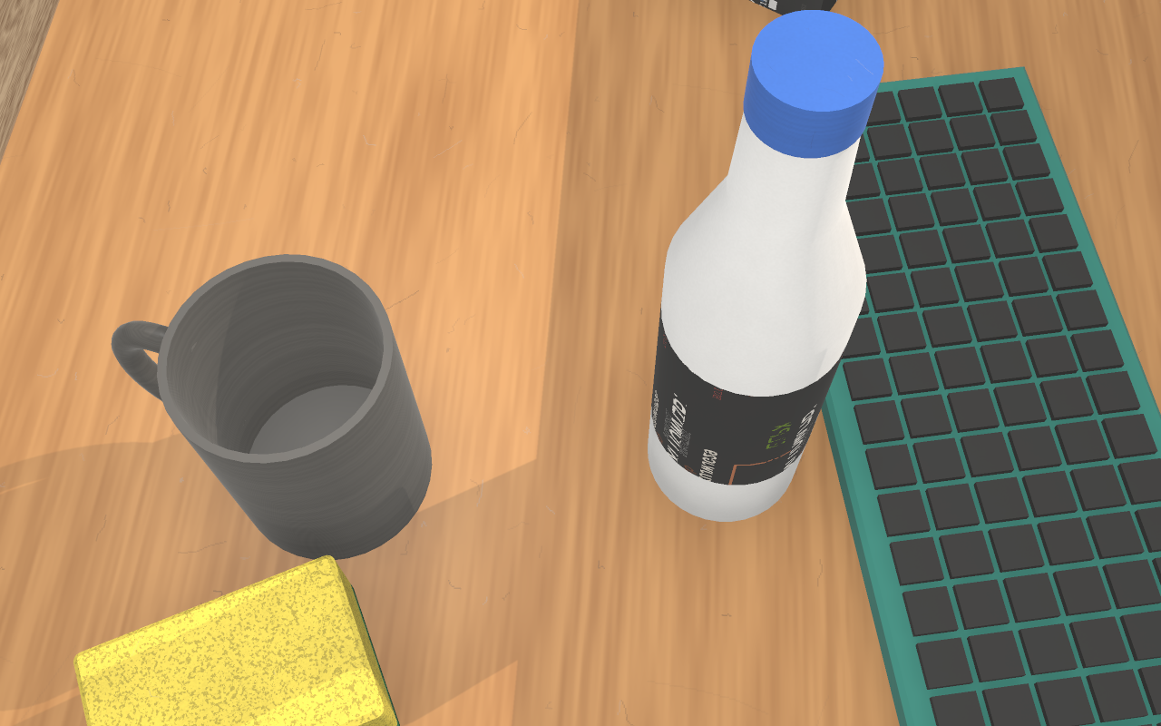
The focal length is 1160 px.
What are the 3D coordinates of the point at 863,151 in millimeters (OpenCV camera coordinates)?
(125, -94, 517)

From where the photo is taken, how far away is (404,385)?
0.404 metres

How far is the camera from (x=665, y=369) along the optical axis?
0.381 m

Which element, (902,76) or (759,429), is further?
(902,76)

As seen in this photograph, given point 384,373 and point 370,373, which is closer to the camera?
point 384,373

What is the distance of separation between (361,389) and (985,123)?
300 mm

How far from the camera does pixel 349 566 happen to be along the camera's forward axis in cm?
45.1

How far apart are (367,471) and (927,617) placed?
0.207m

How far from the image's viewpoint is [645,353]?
1.612 feet

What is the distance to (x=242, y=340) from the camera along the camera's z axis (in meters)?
0.426

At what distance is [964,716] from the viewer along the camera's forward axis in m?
0.406

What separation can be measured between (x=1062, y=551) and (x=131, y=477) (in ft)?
1.189

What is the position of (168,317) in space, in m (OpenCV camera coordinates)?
(-0.178, -0.020, 0.503)

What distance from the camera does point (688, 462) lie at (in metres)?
0.417

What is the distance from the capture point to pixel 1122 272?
506 mm

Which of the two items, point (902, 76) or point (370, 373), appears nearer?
point (370, 373)

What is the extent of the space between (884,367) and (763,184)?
201 mm
